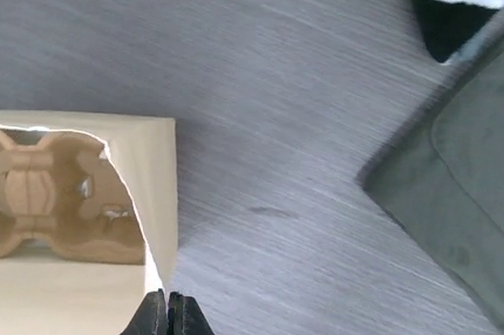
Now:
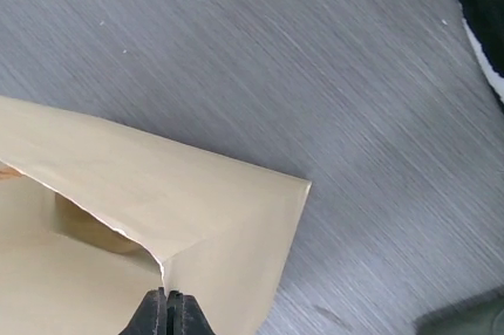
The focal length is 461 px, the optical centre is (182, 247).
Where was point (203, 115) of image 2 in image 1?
[46, 61]
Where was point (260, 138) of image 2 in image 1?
[115, 58]
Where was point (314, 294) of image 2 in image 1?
[244, 197]
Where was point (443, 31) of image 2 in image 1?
out of view
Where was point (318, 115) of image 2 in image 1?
[161, 5]
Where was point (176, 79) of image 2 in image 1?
[2, 35]
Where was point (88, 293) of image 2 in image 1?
out of view
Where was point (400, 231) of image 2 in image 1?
[299, 89]
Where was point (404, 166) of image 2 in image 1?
[273, 19]
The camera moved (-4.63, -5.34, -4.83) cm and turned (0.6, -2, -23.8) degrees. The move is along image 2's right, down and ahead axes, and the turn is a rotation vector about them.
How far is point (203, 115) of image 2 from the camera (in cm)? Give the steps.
Match in image 1: (46, 61)
Lens distortion: small
Corrected for the turn = (46, 61) rotated by (-0.6, 2, 23.8) degrees = (148, 32)
Disparity in y = 32 - 115 = -83 px
Pixels from centre = 32 - 247 = -215 px
Depth = (focal length × move down - pixels from centre × move ahead) / disparity = (461 × (-5.34) - (-215) × (-4.83)) / (-83) = (-2461.74 - 1038.45) / (-83) = -3500.19 / (-83) = 42.2 cm
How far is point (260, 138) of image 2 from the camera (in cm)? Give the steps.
Match in image 1: (115, 58)
Lens distortion: small
Corrected for the turn = (115, 58) rotated by (-0.6, 2, 23.8) degrees = (211, 56)
Disparity in y = 56 - 138 = -82 px
Pixels from centre = 56 - 247 = -191 px
Depth = (focal length × move down - pixels from centre × move ahead) / disparity = (461 × (-5.34) - (-191) × (-4.83)) / (-82) = (-2461.74 - 922.53) / (-82) = -3384.27 / (-82) = 41.3 cm
